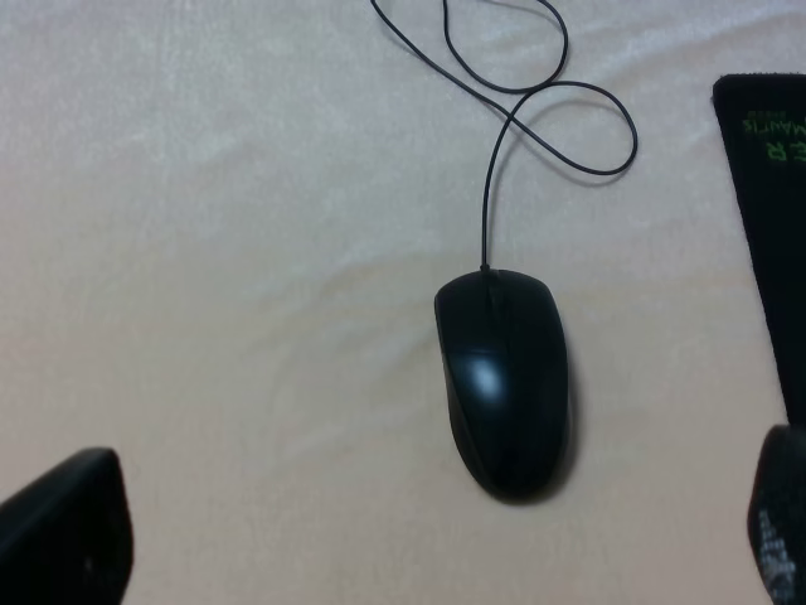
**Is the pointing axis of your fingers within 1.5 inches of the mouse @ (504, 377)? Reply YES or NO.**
NO

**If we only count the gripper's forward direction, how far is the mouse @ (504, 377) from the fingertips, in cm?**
19.4

